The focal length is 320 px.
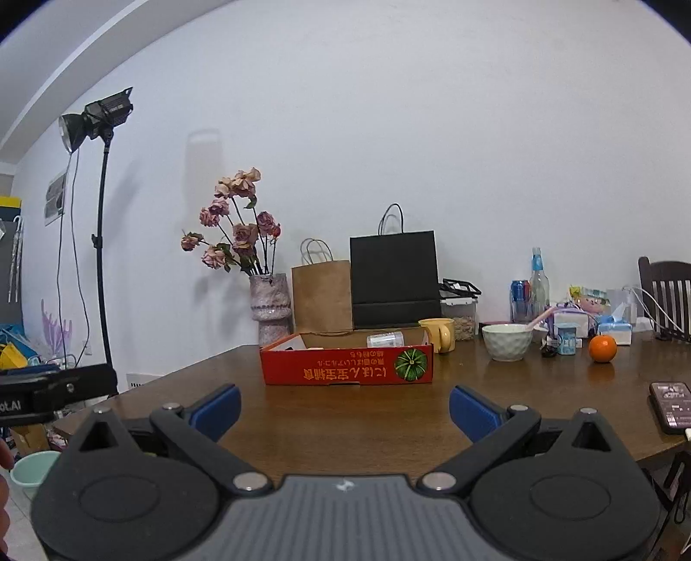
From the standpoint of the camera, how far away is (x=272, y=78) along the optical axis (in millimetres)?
1041

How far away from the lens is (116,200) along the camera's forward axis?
1.264 metres

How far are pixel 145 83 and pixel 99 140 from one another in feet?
1.442

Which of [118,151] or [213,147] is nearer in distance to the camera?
[213,147]

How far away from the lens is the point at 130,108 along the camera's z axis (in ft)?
2.820

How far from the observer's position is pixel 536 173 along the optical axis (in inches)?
34.55

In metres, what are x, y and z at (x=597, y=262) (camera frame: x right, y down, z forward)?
(0.867, -0.172, 0.859)

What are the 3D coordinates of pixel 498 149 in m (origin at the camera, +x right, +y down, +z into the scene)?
(0.509, -0.549, 0.899)

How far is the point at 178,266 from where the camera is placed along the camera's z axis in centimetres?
120.1

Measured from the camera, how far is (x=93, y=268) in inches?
52.61

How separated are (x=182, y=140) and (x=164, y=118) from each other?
23.3cm

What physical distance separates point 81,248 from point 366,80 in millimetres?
1721

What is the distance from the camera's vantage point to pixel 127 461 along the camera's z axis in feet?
0.171

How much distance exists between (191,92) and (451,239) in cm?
134.7

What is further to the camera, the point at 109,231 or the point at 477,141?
the point at 109,231

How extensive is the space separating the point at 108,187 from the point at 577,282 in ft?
7.152

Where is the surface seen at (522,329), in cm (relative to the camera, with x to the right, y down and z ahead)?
(40.4, 4.1, 66.5)

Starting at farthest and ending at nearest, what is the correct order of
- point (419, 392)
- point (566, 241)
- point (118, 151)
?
point (118, 151) → point (566, 241) → point (419, 392)

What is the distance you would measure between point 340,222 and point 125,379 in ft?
4.356

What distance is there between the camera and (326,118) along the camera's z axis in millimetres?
1013

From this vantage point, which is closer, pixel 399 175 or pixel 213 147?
pixel 399 175

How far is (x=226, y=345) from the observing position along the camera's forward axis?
1183mm

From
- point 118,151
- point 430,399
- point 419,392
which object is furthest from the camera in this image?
point 118,151
